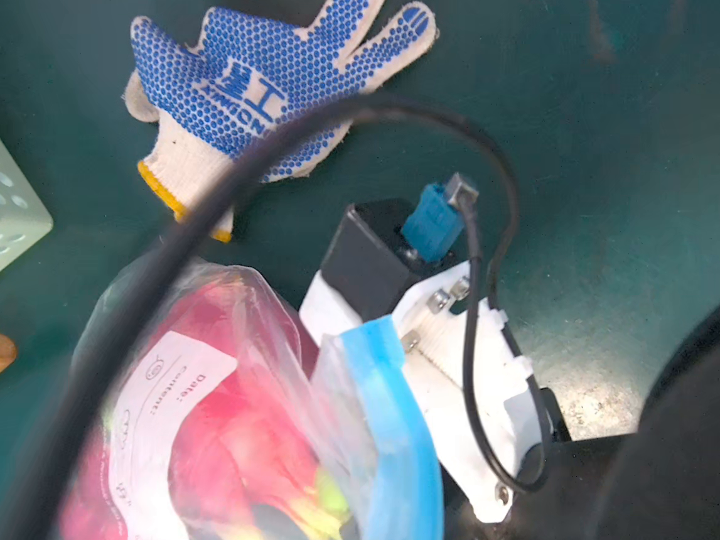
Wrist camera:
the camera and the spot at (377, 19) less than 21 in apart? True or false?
true
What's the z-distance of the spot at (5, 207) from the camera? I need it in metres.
0.301 m
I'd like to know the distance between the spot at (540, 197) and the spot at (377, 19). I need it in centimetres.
14.2 cm
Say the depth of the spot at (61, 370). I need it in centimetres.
34.4 cm
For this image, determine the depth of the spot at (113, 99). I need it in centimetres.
31.9 cm
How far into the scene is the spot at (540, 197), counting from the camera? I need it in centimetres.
26.5 cm
